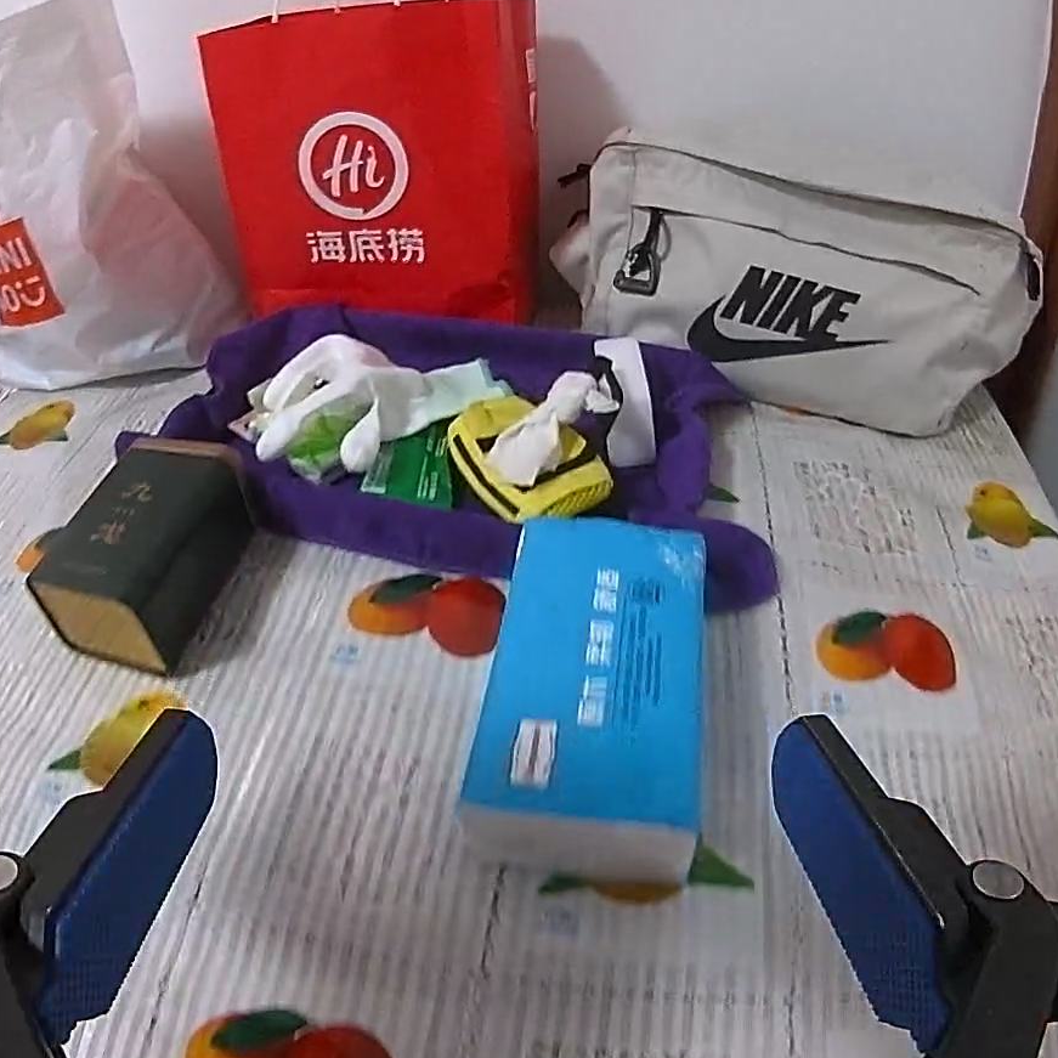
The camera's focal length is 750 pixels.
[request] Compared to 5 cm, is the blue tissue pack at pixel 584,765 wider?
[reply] Yes
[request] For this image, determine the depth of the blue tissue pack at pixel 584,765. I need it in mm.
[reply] About 259 mm
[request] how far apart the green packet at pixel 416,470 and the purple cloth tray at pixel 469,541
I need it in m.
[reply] About 0.075 m
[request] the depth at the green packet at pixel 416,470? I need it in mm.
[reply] About 451 mm
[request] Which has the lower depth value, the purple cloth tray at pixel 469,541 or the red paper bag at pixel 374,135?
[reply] The purple cloth tray
